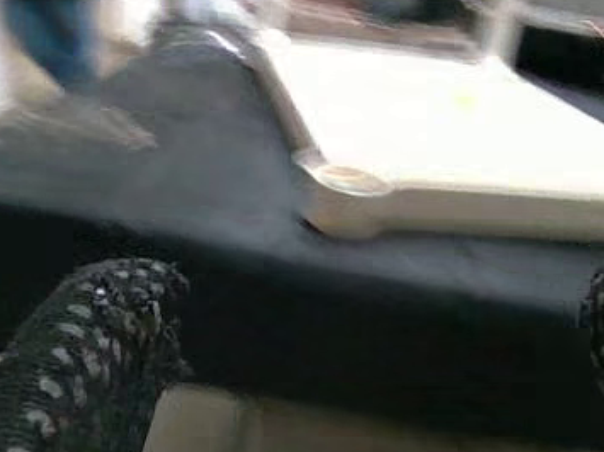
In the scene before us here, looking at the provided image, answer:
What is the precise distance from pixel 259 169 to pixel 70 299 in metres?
0.485

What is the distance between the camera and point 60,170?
19.66 inches

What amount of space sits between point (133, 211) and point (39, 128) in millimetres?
170

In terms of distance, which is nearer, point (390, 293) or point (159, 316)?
point (159, 316)

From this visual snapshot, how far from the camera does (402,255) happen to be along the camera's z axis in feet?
1.439

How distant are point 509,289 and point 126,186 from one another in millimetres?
269

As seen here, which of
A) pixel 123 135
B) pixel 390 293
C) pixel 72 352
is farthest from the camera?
pixel 123 135

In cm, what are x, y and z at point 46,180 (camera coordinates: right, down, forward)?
(-17.4, -3.0, 48.0)

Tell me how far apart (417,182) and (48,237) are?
0.791 feet

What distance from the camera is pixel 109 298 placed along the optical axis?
0.084m

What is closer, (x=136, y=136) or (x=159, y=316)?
(x=159, y=316)

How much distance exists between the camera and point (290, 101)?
2.088 ft

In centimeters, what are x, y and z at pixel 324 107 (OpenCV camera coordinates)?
(2.0, -10.3, 61.4)

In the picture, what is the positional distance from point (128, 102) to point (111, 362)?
25.13 inches

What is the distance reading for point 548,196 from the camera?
19.04 inches

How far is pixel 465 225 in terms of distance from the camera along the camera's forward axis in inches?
18.82

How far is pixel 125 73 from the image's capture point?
2.586 ft

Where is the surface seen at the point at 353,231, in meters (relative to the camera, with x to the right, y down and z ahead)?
(0.034, 0.005, 0.453)

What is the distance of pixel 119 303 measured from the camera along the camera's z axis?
0.278 ft

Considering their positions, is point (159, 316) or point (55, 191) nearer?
point (159, 316)

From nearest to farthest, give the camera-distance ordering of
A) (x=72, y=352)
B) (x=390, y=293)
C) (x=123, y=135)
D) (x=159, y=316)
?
(x=72, y=352) → (x=159, y=316) → (x=390, y=293) → (x=123, y=135)

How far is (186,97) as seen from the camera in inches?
29.05
